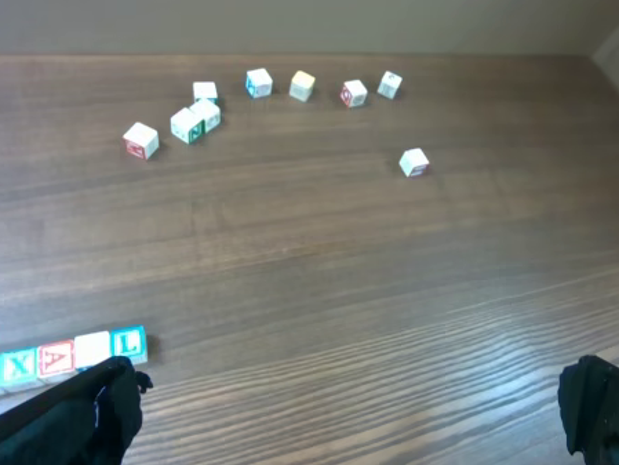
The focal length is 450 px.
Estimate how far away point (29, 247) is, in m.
0.491
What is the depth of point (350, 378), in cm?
51.1
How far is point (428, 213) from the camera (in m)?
0.666
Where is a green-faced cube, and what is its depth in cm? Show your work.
Location: (186, 124)
Opposite edges: (173, 116), (199, 135)
Size in pixels = √((199 − 173)² + (135 − 116)²) = 32 px
Actual size ≈ 4.2 cm
Depth = focal length × actual size / size in pixels = 450 × 4.2 / 32 = 59.1 cm
